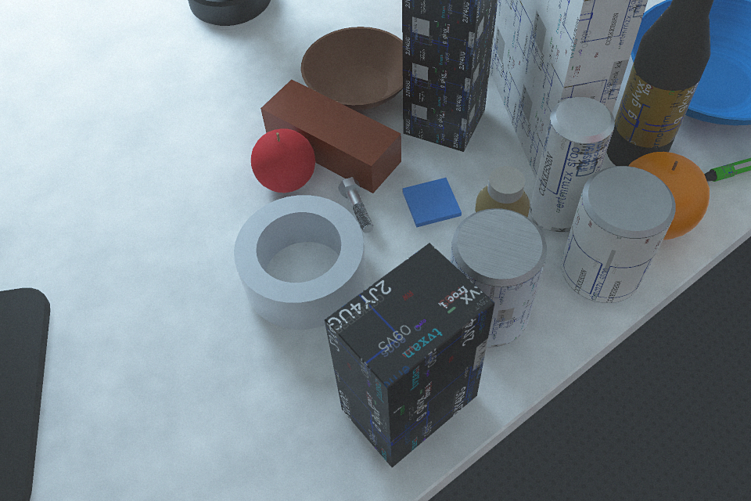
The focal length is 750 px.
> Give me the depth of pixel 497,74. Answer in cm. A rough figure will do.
82 cm
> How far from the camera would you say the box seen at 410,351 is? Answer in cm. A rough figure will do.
48 cm
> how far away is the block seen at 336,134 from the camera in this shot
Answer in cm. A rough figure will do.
74 cm
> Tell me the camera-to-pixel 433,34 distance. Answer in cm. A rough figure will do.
67 cm
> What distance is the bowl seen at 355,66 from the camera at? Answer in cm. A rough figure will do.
85 cm
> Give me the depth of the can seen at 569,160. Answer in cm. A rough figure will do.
63 cm
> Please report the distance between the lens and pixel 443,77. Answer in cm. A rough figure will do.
71 cm
